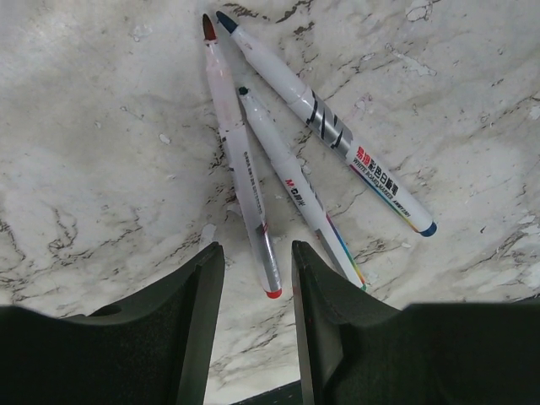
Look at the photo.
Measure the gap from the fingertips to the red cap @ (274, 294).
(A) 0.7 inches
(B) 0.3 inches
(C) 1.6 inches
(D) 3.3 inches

(C) 1.6 inches

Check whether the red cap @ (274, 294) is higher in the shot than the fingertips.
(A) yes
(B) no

(B) no

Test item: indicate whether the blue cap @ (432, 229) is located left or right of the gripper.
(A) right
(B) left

(A) right

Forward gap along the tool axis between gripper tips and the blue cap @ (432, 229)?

0.4 inches

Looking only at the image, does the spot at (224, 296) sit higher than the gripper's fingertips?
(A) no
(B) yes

(A) no

